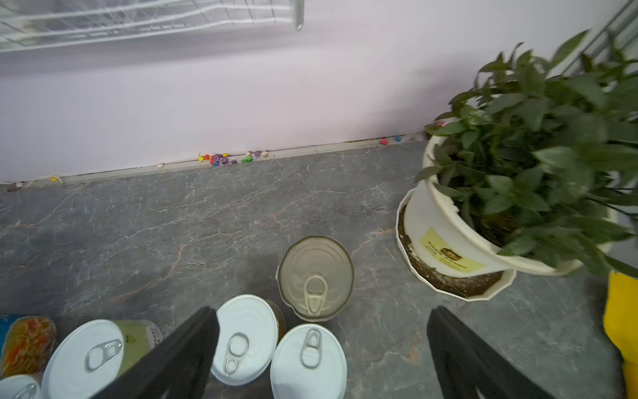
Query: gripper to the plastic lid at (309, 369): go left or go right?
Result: left
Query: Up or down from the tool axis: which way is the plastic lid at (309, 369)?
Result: down
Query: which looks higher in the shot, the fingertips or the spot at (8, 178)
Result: the spot at (8, 178)
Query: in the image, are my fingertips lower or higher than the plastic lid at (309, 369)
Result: higher
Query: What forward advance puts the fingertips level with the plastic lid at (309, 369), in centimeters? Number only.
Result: 6.1
